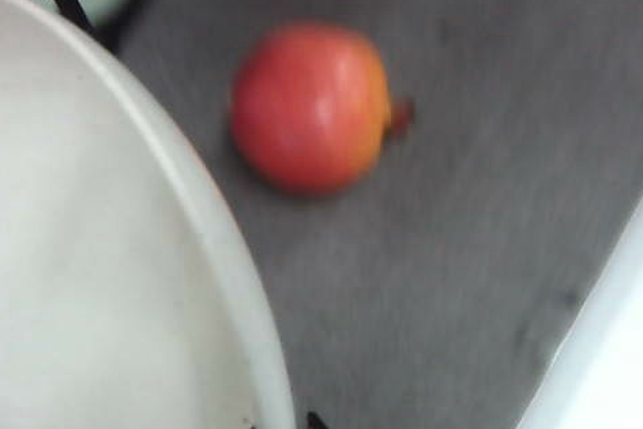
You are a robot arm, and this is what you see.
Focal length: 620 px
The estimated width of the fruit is 0.079 m.
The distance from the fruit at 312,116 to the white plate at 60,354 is 0.164 m.
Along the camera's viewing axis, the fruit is 0.280 m out.
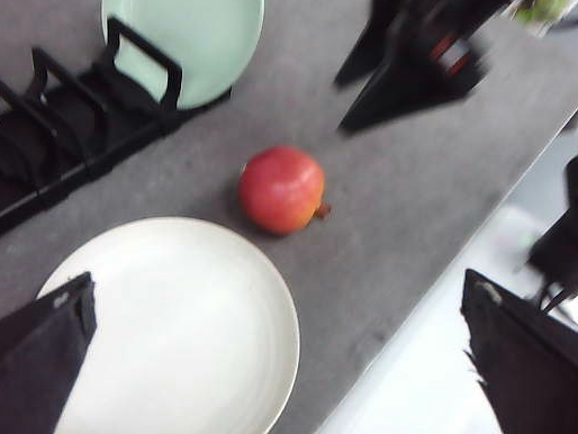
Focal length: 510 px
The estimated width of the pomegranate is 0.082 m.
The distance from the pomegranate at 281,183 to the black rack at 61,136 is 0.193 m.
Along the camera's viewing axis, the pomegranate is 0.455 m out.
